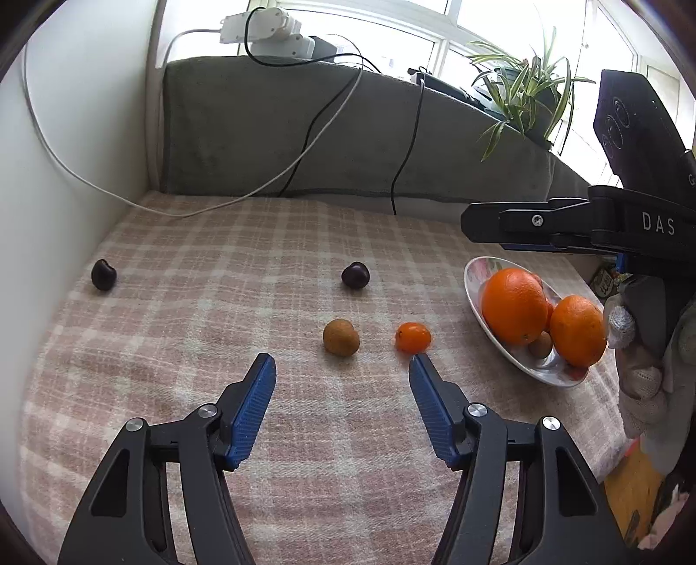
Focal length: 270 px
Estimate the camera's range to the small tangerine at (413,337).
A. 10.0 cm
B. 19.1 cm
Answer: B
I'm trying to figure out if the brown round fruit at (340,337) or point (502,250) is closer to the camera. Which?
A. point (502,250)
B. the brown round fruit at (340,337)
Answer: B
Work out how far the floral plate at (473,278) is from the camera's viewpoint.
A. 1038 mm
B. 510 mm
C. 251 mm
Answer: C
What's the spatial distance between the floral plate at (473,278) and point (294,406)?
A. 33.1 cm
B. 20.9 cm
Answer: B
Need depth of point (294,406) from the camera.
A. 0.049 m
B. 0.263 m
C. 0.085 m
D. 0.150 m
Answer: D
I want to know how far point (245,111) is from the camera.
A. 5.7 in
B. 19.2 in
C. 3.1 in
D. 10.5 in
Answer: D
